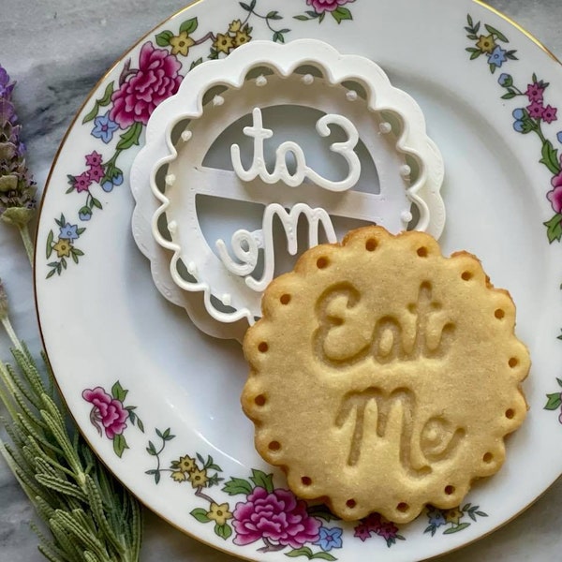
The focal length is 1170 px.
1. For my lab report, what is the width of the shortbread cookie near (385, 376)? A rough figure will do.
In reality, the shortbread cookie near (385, 376) is 7 cm wide.
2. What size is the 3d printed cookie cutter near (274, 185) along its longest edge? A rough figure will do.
The longest side of the 3d printed cookie cutter near (274, 185) is approximately 8 cm.
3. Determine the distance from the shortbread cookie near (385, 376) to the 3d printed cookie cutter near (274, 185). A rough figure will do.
Going straight from the shortbread cookie near (385, 376) to the 3d printed cookie cutter near (274, 185) covers 6 cm.
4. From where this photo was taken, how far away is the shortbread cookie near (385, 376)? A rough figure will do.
The distance from the camera to the shortbread cookie near (385, 376) is 30 cm.
